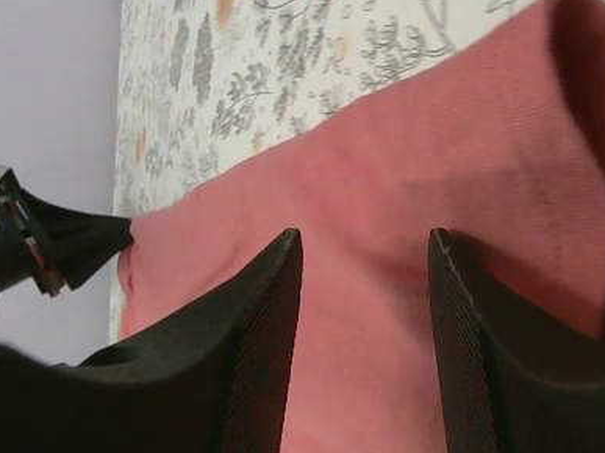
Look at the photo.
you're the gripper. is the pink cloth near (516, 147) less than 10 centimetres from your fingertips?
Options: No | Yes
Yes
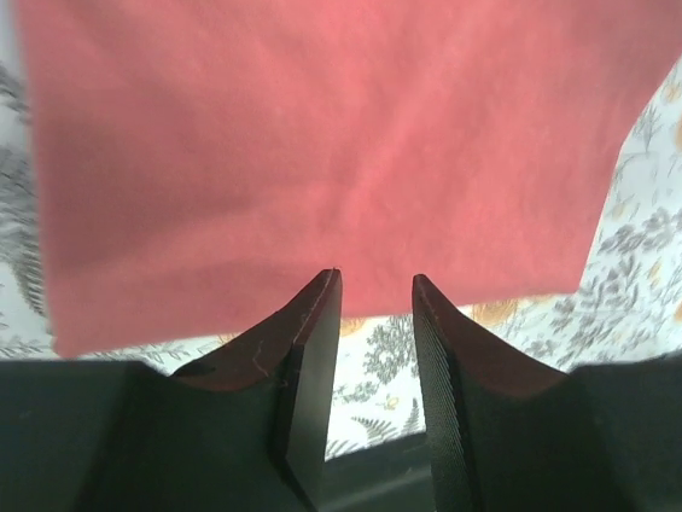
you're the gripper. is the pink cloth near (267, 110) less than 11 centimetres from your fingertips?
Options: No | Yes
Yes
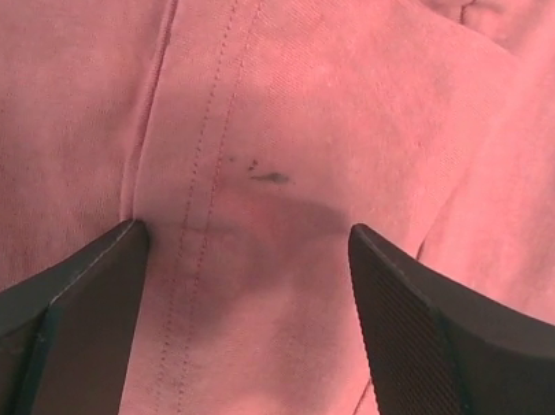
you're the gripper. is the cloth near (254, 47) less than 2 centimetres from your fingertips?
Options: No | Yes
No
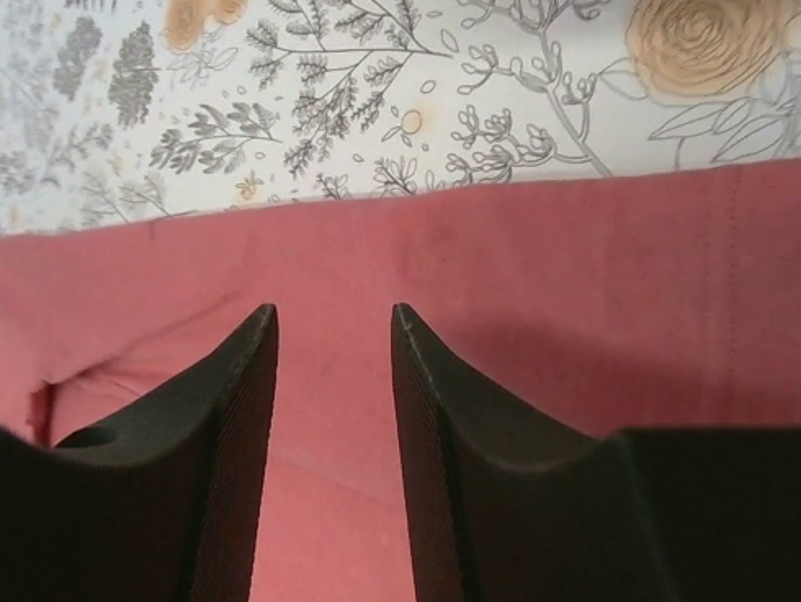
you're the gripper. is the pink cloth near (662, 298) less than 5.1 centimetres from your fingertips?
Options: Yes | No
No
